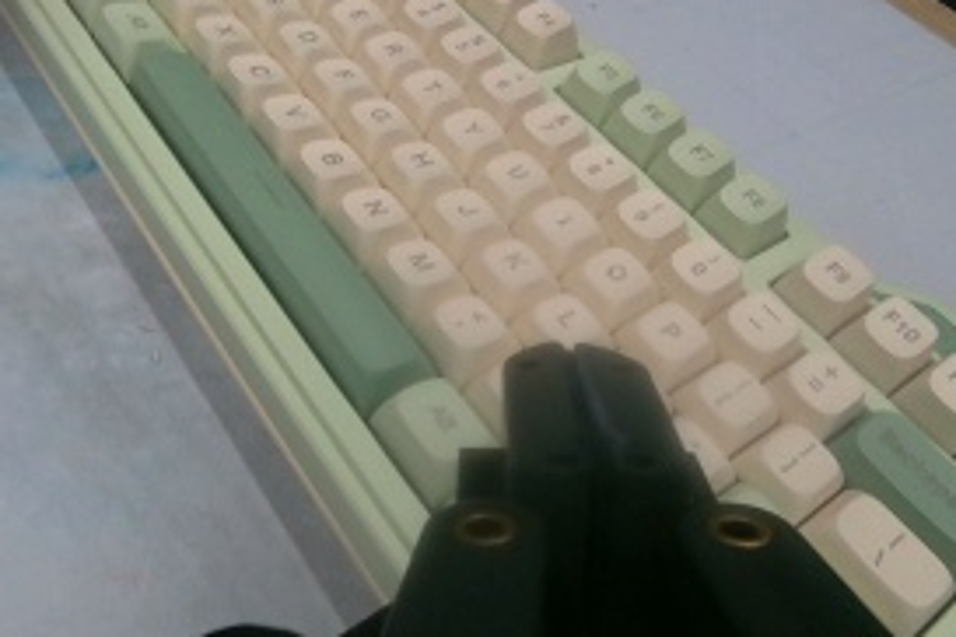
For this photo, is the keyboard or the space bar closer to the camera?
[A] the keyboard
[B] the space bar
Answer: B
